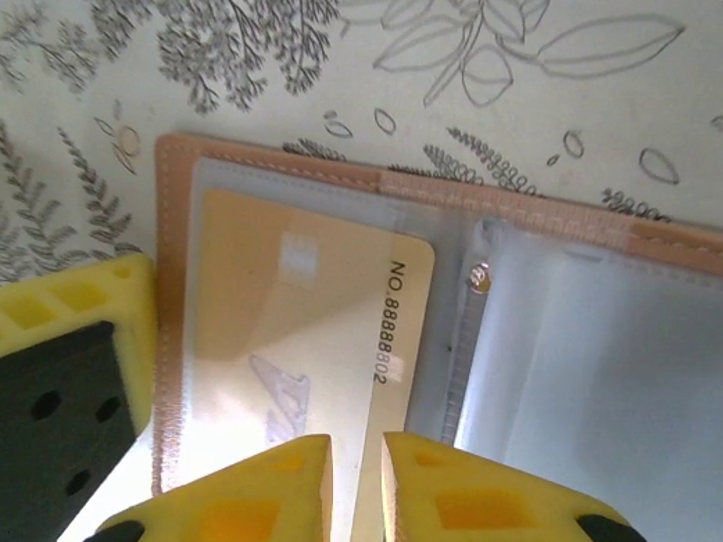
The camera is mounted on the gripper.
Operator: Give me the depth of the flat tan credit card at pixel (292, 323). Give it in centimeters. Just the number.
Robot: 11.7
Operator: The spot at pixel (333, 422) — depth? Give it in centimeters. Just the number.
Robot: 11.6
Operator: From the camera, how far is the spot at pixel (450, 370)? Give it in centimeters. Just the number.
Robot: 10.3
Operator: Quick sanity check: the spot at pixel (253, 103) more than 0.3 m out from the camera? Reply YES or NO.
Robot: NO
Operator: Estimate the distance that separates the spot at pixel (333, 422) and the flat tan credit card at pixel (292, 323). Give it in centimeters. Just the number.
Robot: 2.3
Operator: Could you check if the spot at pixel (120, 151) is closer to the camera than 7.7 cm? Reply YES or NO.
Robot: NO
